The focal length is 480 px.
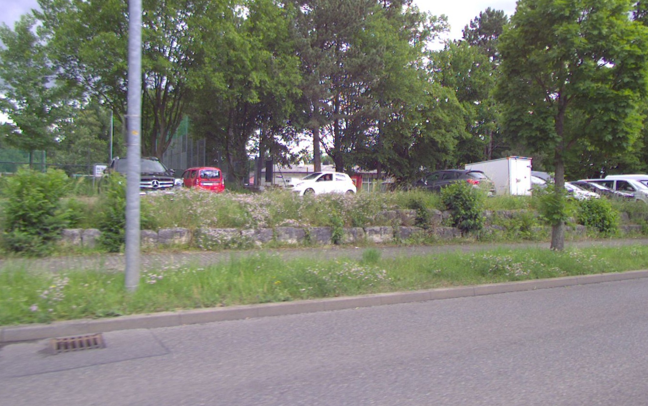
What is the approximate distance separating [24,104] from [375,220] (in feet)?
66.4

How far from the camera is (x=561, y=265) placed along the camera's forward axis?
34.5 feet

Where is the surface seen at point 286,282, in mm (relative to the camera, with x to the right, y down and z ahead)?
(-554, 1133, 7029)

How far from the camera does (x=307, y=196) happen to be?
1303 cm

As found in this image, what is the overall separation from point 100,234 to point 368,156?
28390 mm

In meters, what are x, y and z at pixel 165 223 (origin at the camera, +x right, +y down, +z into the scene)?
(-3.64, 0.44, 10.78)

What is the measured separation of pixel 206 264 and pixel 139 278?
4.57 ft

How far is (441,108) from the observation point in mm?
36154

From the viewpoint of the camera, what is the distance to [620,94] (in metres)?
10.3

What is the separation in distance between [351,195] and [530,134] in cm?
498

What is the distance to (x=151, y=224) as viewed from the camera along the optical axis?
1058cm

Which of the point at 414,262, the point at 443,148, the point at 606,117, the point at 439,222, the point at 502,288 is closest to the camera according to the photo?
the point at 502,288

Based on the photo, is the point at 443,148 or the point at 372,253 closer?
the point at 372,253

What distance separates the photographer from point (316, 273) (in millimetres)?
7398

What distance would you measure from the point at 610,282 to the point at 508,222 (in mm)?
7205

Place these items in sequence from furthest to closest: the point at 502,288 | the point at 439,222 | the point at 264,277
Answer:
the point at 439,222 → the point at 502,288 → the point at 264,277

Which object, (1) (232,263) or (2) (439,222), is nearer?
(1) (232,263)

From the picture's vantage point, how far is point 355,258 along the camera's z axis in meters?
9.13

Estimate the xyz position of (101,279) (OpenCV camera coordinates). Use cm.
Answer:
(-307, 101, 645)

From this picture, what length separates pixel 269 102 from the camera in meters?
27.9

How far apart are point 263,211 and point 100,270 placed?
5422mm

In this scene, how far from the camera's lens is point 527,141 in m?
11.0

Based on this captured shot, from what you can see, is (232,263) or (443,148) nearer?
(232,263)
